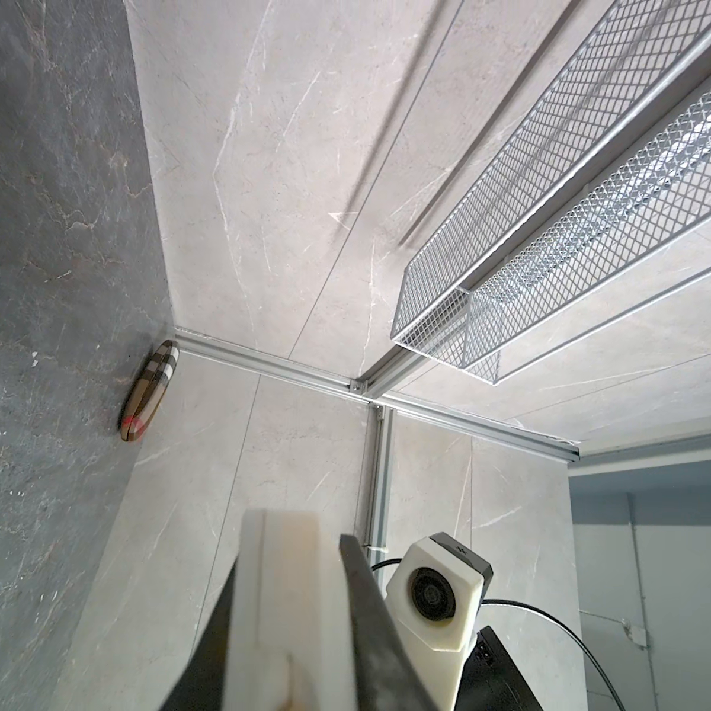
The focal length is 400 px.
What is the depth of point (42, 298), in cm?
27.0
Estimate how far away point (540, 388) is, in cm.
71.9
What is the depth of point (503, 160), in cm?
32.8
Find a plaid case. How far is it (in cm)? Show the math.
Pixel: (150, 388)
Endpoints: (125, 441), (172, 340)
Size in the image = √((172 − 125)² + (441 − 340)²) = 111 px
Physical size ≈ 15.4 cm
Distance from the camera = focal length × physical size / size in the image = 400 × 15.4 / 111 = 55.5 cm
